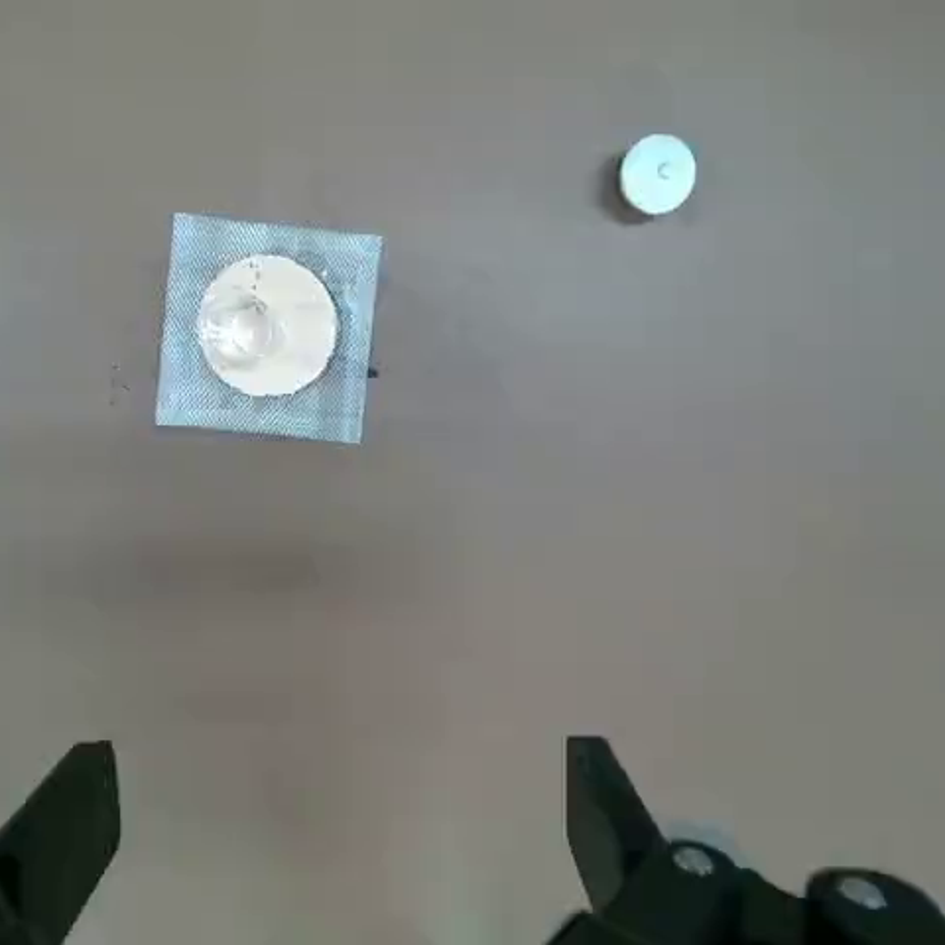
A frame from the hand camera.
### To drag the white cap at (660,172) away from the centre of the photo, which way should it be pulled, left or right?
right

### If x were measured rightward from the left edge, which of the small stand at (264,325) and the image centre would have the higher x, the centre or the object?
the centre

